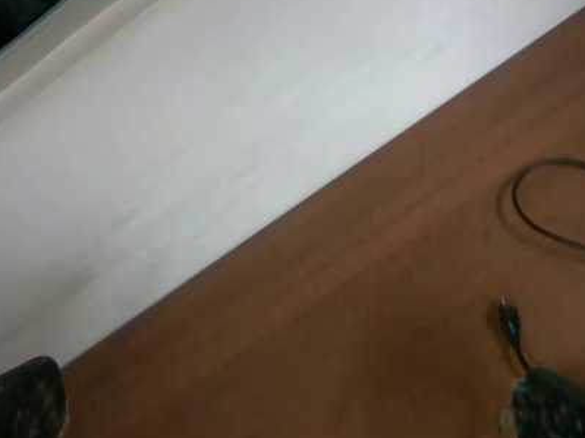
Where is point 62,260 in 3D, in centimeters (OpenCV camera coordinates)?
(-29.6, 5.3, 61.5)

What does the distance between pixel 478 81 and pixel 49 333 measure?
0.728 m

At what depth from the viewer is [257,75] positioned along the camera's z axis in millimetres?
533

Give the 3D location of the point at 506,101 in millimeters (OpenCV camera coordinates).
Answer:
(293, -161, 645)

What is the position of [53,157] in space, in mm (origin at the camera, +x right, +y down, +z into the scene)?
(-253, -65, 506)

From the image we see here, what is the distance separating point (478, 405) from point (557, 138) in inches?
13.41

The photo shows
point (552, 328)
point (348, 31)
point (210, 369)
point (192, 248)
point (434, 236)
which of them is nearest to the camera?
point (552, 328)

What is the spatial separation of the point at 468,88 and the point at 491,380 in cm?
40.4

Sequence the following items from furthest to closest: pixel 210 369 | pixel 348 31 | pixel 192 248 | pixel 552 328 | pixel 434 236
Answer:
1. pixel 192 248
2. pixel 210 369
3. pixel 434 236
4. pixel 348 31
5. pixel 552 328

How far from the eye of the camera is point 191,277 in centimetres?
74.4

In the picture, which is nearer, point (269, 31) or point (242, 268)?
point (269, 31)

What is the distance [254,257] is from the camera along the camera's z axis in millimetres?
709

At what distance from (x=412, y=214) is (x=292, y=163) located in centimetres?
17.6

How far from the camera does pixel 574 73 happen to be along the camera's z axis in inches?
24.39

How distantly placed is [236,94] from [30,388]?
0.488 m

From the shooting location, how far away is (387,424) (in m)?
0.525

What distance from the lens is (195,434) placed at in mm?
620

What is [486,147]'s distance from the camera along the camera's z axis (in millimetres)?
627

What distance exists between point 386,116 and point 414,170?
8.5 centimetres

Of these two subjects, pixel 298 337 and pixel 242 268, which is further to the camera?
pixel 242 268

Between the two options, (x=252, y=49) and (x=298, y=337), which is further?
(x=298, y=337)

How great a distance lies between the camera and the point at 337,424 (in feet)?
1.799

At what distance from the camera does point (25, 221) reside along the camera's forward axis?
0.550 m
